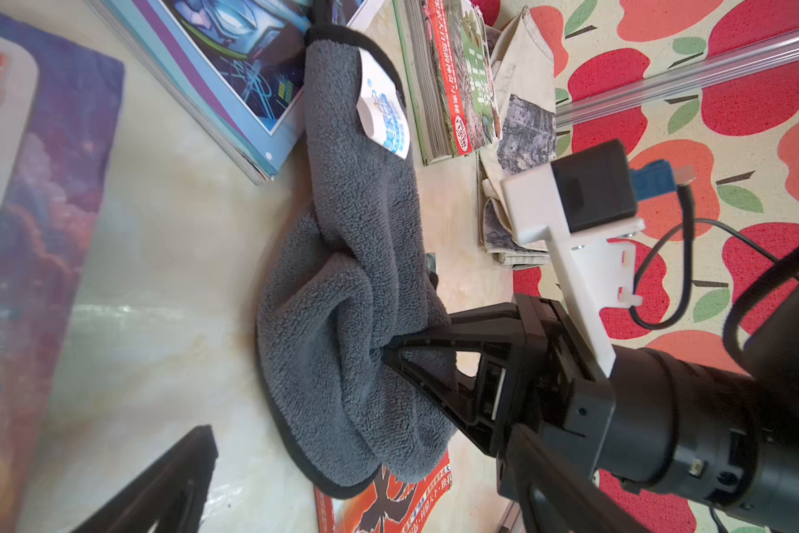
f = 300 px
- In this view, are the fingertips located to the left of the blue-and-white book? True or false?
- false
- Moving the grey cloth at (347, 295) toward the blue-and-white book: is that a move to the left or to the right in this view?
- left
- in the photo, does the grey cloth at (347, 295) have to go down or up to get to the blue-and-white book?
- up
- Is advancing the gripper 5 centimeters too little to take its fingertips up to the blue-and-white book? True or false?
- true
